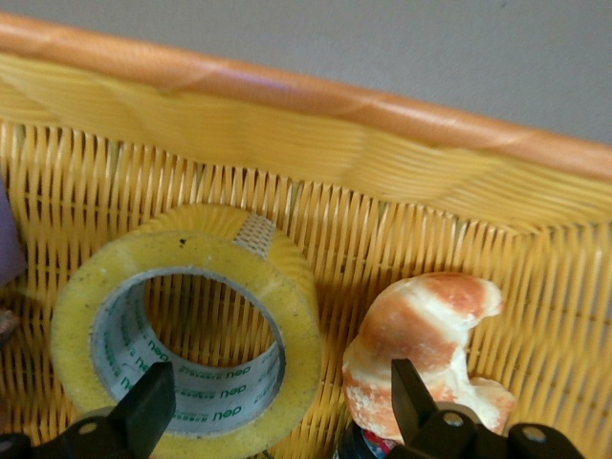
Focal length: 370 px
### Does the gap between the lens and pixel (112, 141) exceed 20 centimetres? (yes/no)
no

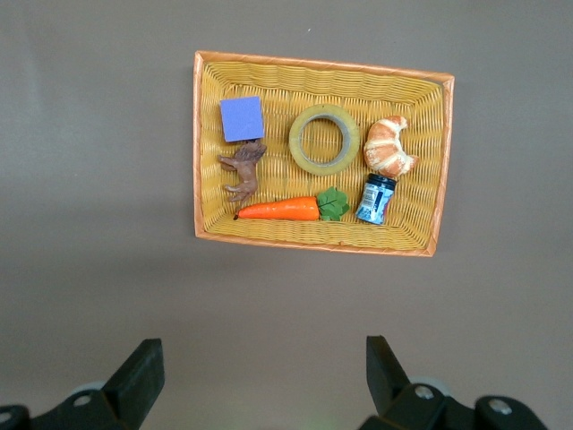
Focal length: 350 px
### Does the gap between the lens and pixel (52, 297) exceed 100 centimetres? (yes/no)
no

